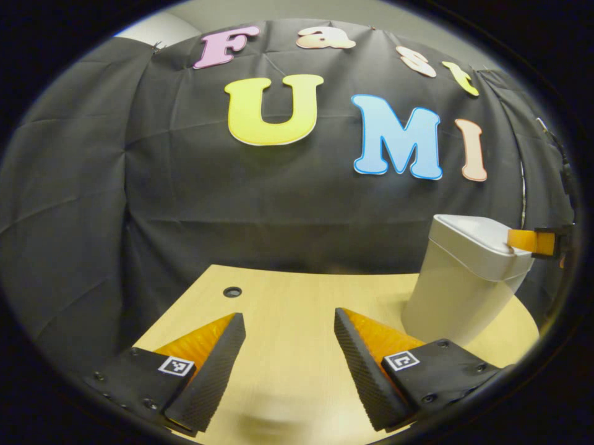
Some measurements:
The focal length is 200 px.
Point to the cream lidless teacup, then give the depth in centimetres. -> I can't spot any cream lidless teacup.
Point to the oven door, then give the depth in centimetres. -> I can't find the oven door in this picture.
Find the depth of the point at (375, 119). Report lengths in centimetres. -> 55.6cm
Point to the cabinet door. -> I can't find the cabinet door in this picture.
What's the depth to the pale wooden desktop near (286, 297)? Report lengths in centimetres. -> 54.0cm
